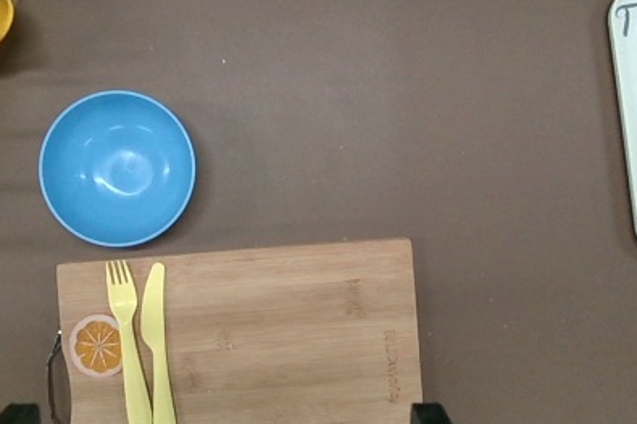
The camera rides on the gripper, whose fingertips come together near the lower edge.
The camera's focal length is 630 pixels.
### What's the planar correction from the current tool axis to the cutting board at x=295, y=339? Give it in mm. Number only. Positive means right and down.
(37, 120)

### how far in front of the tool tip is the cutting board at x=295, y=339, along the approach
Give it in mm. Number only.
406

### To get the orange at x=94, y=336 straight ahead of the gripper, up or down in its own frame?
down

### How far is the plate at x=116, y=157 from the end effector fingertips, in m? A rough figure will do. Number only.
0.45

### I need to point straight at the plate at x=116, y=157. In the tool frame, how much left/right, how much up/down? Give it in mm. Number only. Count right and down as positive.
(-129, -48)

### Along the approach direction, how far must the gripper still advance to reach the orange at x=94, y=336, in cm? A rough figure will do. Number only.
40

